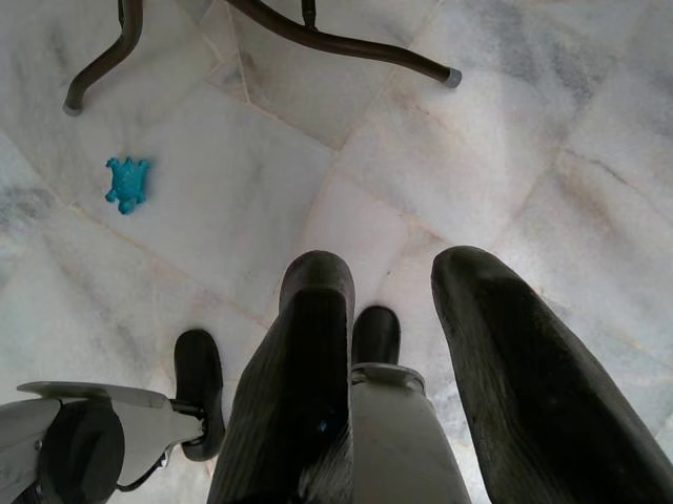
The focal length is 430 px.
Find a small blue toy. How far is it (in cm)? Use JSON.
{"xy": [127, 189], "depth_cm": 66.5}
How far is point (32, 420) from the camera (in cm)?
29.8
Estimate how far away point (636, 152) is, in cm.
61.8
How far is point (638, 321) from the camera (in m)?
0.610
